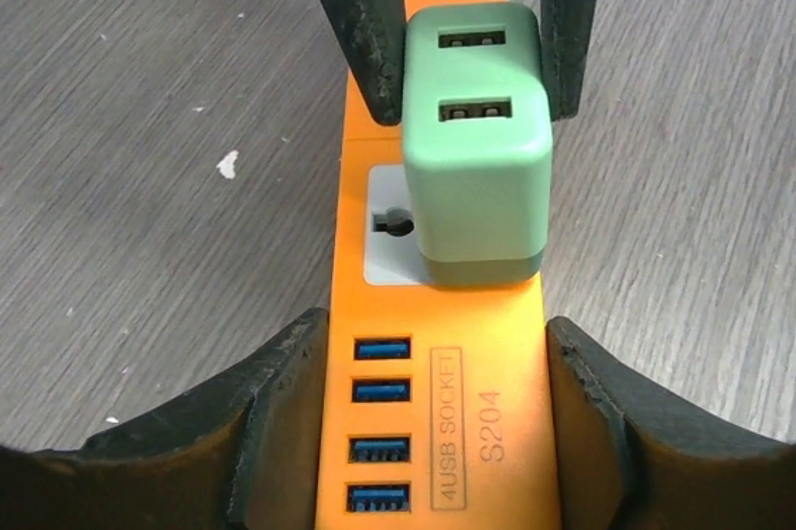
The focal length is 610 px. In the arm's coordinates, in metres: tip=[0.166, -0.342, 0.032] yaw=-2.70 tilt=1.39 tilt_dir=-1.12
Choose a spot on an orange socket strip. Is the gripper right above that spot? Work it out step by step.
Orange socket strip: at (437, 509)
Going straight down, the gripper lands at: (437, 328)
Gap right in the picture: about 0.001 m
Gap up in the picture: about -0.042 m
Picture right, in the arm's axes = (cos(yaw), sin(yaw)) = (cos(-2.70), sin(-2.70)) = (-0.904, -0.427)
Picture up, in the arm's axes = (-sin(yaw), cos(yaw)) = (0.427, -0.904)
Move = gap right * picture right + gap up * picture up = 0.001 * (-0.904, -0.427) + (-0.042) * (0.427, -0.904) = (-0.019, 0.038) m
Target = tip + move = (0.166, -0.342) + (-0.019, 0.038) = (0.147, -0.304) m
Distance to move = sqrt((-0.019)^2 + 0.038^2) = 0.042 m
Lined up (within 0.02 m)? 0.042 >= 0.02, so no
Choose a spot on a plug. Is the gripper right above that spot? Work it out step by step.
Plug: at (475, 96)
Going straight down, the gripper lands at: (437, 328)
Gap right in the picture: about 0.010 m
Gap up in the picture: about 0.017 m
Picture right, in the arm's axes = (cos(yaw), sin(yaw)) = (cos(-2.70), sin(-2.70)) = (-0.904, -0.427)
Picture up, in the arm's axes = (-sin(yaw), cos(yaw)) = (0.427, -0.904)
Move = gap right * picture right + gap up * picture up = 0.010 * (-0.904, -0.427) + 0.017 * (0.427, -0.904) = (-0.002, -0.020) m
Target = tip + move = (0.166, -0.342) + (-0.002, -0.020) = (0.164, -0.362) m
Distance to move = sqrt((-0.002)^2 + (-0.020)^2) = 0.02010 m
Lined up (within 0.02 m)? 0.02010 >= 0.02, so no
